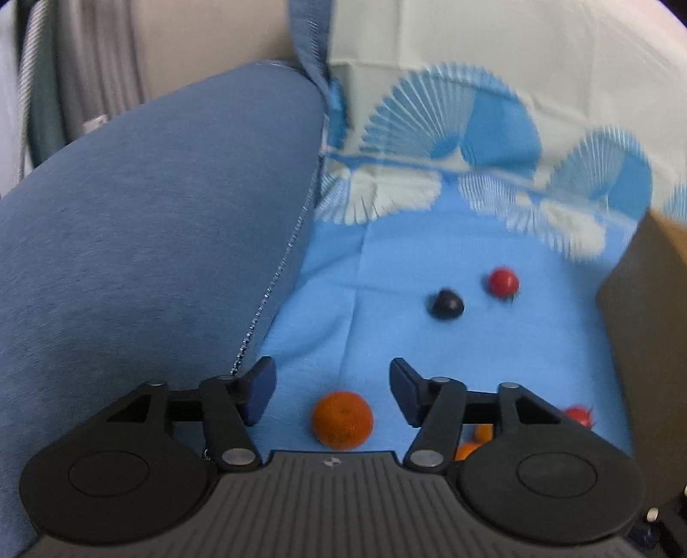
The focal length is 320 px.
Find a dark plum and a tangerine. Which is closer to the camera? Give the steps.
Dark plum: pixel (448, 304), depth ~ 26.2 cm
Tangerine: pixel (342, 420), depth ~ 18.0 cm
Comparison: 18.0 < 26.2
Closer: tangerine
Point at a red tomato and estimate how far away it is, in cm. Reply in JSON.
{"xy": [503, 281], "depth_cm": 28.2}
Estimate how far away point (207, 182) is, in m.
0.160
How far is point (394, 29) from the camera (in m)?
0.319
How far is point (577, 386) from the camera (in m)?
0.222
